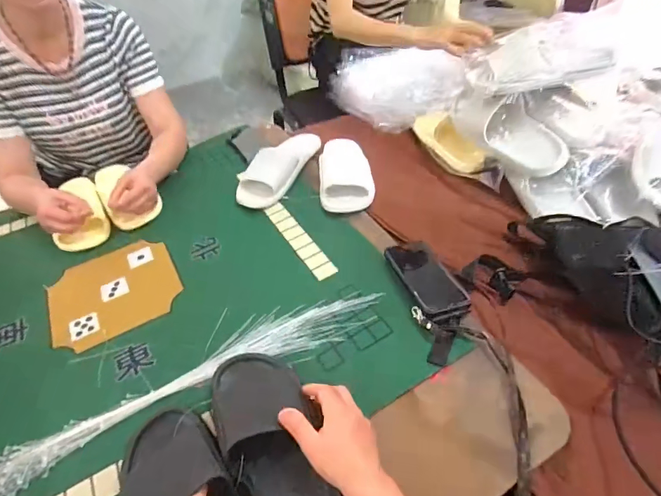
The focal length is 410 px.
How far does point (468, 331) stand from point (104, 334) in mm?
566

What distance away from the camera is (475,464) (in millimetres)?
472

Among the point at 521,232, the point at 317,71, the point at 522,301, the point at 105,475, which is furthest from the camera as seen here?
the point at 317,71

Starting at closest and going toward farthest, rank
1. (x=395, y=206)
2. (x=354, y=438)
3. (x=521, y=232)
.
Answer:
(x=354, y=438) < (x=521, y=232) < (x=395, y=206)

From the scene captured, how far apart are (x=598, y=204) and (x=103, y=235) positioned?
0.957 meters

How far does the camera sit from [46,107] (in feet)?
3.245

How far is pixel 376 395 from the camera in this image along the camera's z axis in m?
0.546

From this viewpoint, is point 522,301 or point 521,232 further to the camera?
point 521,232

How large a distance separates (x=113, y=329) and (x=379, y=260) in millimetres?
452

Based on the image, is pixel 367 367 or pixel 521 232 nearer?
pixel 367 367

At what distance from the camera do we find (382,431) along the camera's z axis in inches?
20.34

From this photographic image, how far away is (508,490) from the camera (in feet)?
1.493

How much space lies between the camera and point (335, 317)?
2.072ft

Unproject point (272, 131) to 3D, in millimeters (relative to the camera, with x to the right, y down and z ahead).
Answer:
(-155, -313, 1107)

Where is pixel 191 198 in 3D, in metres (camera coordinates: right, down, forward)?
(-0.309, -0.110, 0.914)

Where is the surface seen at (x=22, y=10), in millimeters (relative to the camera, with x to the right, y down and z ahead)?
(-643, -497, 859)

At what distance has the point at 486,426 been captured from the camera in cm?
49.3

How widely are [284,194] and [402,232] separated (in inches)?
10.70

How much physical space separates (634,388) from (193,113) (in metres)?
2.500

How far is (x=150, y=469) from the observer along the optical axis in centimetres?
47.2

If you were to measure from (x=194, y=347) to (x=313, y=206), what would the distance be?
0.356 m

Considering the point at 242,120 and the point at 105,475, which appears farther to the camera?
the point at 242,120

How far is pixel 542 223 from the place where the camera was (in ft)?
2.248
